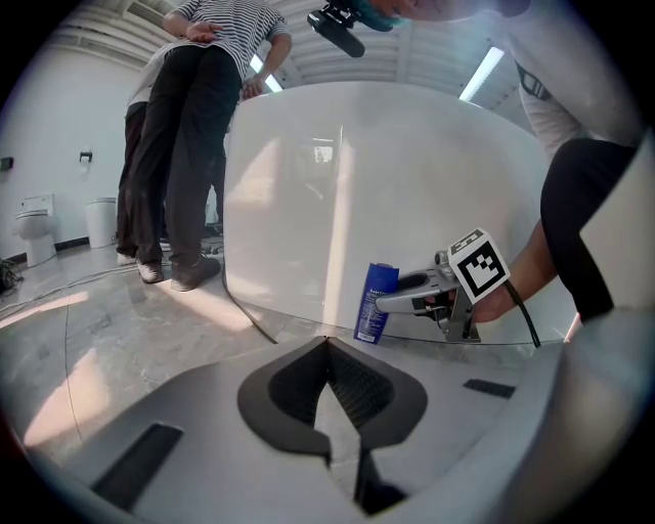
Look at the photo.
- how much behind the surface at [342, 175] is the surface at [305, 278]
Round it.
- Estimated 6 cm.
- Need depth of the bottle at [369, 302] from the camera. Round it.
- That's 24 cm.
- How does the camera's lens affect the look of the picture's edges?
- Curved and dark, like a fisheye
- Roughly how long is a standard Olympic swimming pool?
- 50 metres
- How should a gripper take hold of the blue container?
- Around its middle, gently, keeping it upright
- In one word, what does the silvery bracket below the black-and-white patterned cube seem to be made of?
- Metal
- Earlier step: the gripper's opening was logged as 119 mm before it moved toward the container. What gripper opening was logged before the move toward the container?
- The logged gripper opening was 119 mm.
